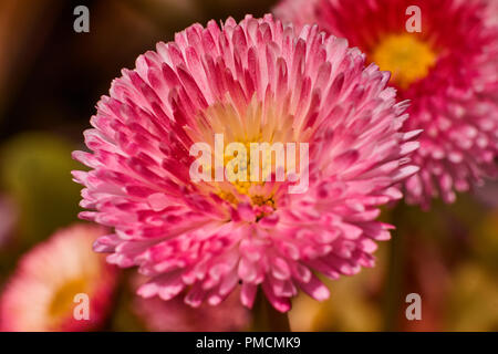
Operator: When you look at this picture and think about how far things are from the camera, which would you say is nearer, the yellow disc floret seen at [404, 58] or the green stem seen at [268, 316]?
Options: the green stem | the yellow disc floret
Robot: the green stem
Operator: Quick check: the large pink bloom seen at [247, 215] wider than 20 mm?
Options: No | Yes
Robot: Yes
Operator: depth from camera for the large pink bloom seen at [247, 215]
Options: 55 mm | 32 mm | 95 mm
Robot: 95 mm
